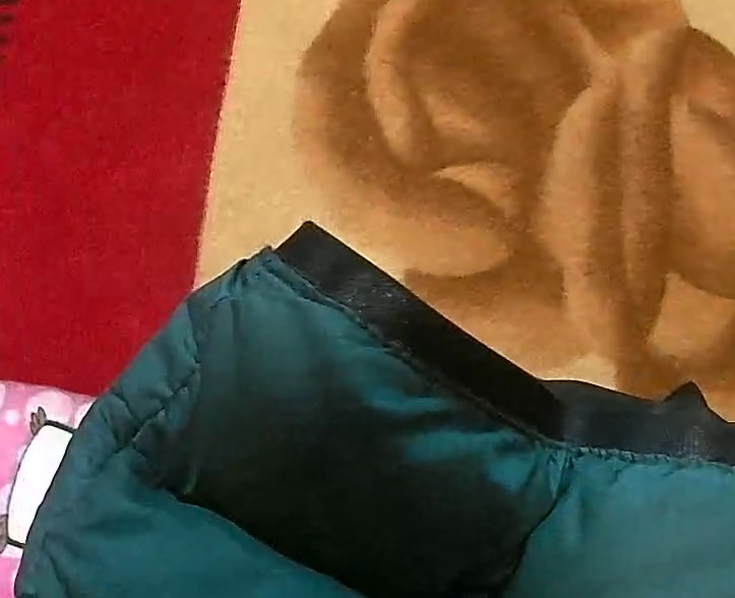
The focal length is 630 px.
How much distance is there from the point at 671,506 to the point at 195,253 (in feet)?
0.484

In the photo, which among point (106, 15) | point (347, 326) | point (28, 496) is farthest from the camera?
point (106, 15)

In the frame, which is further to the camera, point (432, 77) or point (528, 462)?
point (432, 77)

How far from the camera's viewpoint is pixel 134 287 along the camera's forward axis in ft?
0.617

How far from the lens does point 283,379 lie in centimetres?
10.0

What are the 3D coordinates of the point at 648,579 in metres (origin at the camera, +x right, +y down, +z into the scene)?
(0.057, 0.049, 0.105)

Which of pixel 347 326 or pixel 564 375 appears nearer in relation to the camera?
pixel 347 326

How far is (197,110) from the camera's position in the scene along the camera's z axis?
7.27 inches

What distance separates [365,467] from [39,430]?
116mm

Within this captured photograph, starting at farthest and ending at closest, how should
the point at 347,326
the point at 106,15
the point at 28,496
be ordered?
the point at 106,15 > the point at 28,496 > the point at 347,326

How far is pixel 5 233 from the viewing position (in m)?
0.185

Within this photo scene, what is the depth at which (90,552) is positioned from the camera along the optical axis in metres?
0.086

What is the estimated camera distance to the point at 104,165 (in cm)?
18.5

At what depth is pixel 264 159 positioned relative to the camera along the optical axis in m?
0.186

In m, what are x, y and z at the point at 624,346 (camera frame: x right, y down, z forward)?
(0.085, 0.011, 0.195)

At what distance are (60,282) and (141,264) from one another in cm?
2.9

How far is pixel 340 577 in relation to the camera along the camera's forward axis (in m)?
0.107

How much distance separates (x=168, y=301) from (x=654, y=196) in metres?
0.160

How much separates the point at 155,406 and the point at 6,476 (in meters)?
0.091

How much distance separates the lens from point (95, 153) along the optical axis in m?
0.185

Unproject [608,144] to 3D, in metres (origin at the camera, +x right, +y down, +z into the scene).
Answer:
(0.078, -0.051, 0.187)

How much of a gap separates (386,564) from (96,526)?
0.053 meters

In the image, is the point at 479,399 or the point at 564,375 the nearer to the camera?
the point at 479,399
